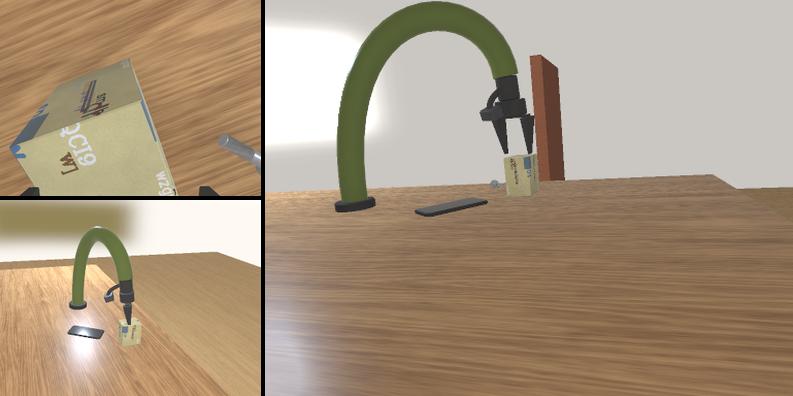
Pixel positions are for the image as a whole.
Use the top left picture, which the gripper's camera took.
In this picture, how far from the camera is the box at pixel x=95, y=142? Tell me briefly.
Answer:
The box at pixel x=95, y=142 lies at roughly 3.9 inches from the camera.
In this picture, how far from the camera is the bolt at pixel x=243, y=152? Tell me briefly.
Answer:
The bolt at pixel x=243, y=152 lies at roughly 7.8 inches from the camera.
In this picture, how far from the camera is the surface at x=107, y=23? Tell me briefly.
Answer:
The surface at x=107, y=23 lies at roughly 6.8 inches from the camera.
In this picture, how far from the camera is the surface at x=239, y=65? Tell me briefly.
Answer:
The surface at x=239, y=65 lies at roughly 7.4 inches from the camera.
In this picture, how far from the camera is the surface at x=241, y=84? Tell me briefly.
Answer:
The surface at x=241, y=84 lies at roughly 7.7 inches from the camera.
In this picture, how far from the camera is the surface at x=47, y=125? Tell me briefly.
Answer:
The surface at x=47, y=125 lies at roughly 4.2 inches from the camera.
